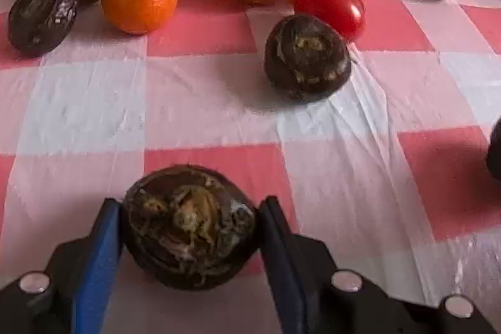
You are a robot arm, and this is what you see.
Suppose the small dark fruit located at (x=42, y=16) is dragged straight away from the wrinkled brown fruit located at (x=190, y=235). Which way does it move in the camera's view, right or left?
Left.
With two side-by-side cameras at this spot, which would have the bigger pixel offset between views: the wrinkled brown fruit located at (x=190, y=235) or the small dark fruit located at (x=42, y=16)?
The wrinkled brown fruit.
Suppose the picture is mirrored left-to-right. Is the wrinkled brown fruit located at (x=190, y=235) then to the right or left of the small dark fruit located at (x=42, y=16)?
Left.
